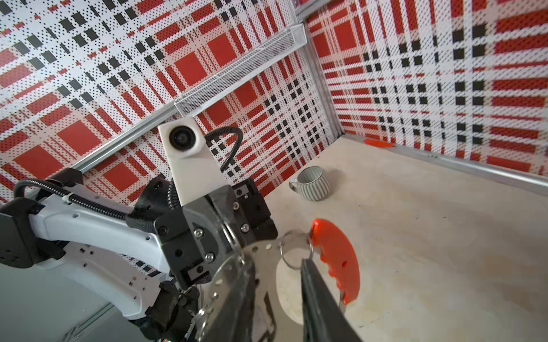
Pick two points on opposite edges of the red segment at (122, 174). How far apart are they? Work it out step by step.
Physical span ≈ 6.8 cm
Edge pixels: (112, 184), (129, 169)
Span in the image = √((129 − 112)² + (184 − 169)²) = 23 px
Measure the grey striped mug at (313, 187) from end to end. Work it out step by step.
Physical span ≈ 10.6 cm
Edge pixels: (300, 172), (323, 197)
Span in the image = √((323 − 300)² + (197 − 172)²) = 34 px
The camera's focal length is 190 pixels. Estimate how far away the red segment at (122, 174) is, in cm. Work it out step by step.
Depth = focal length × physical span / span in the image = 190 × 6.8 / 23 = 56.2 cm
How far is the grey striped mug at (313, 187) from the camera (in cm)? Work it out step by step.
Depth = focal length × physical span / span in the image = 190 × 10.6 / 34 = 59.2 cm
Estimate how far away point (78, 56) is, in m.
0.494
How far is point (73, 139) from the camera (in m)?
0.537
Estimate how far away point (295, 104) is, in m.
0.776
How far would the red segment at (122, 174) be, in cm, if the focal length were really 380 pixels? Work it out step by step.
Depth = focal length × physical span / span in the image = 380 × 6.8 / 23 = 112.3 cm
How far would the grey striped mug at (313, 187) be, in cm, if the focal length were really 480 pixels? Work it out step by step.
Depth = focal length × physical span / span in the image = 480 × 10.6 / 34 = 149.6 cm
